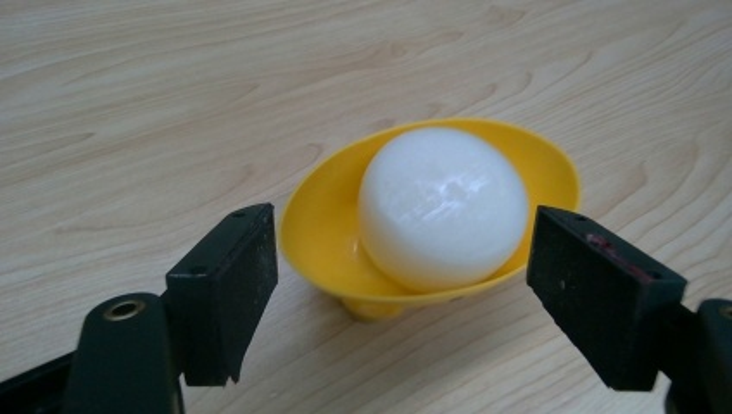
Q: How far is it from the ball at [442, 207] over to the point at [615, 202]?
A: 15.0 centimeters.
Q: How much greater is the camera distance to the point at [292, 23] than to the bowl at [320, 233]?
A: 12.2 centimeters.
